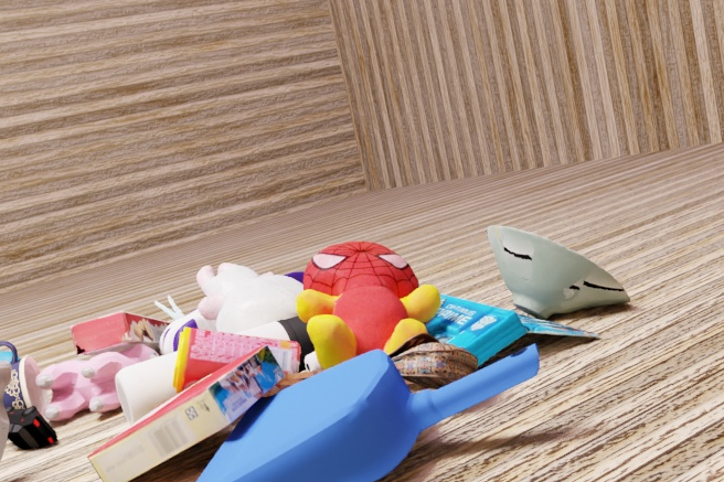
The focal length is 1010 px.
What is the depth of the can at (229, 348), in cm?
101.9
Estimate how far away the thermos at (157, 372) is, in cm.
108.6
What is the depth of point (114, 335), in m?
1.33
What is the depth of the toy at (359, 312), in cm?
106.2
